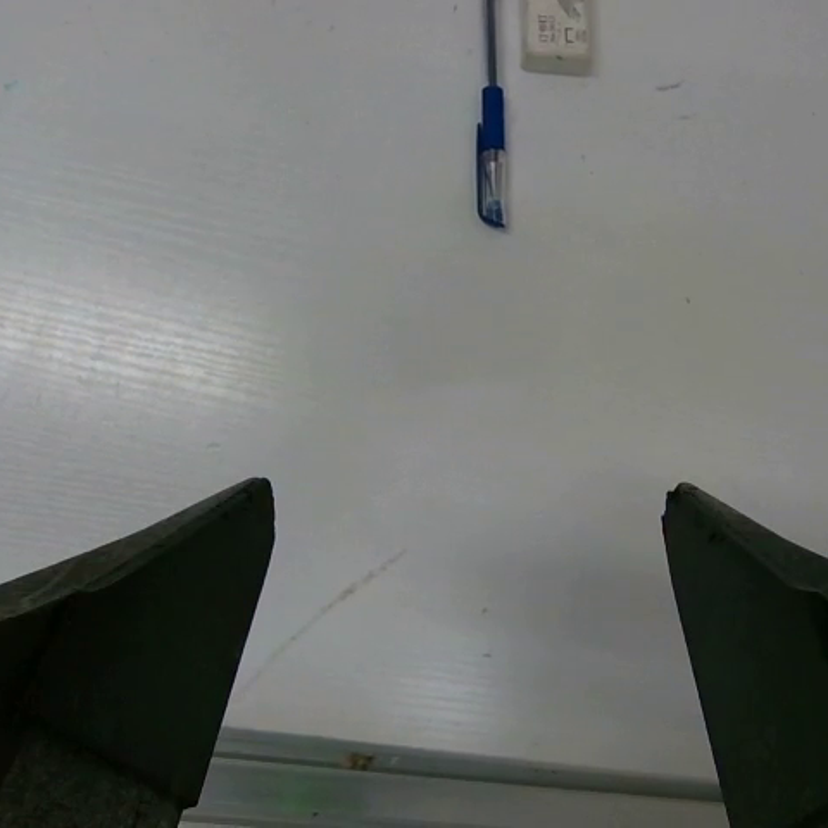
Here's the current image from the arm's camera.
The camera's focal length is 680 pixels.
With the gripper as reference, the white eraser sits to the right.
To be in line with the blue pen, the fingertips should slide 3 millimetres to the right.
The z-distance from the camera to the white eraser is 310 millimetres.
The fingertips would draw even with the blue pen after a forward move of 219 millimetres.
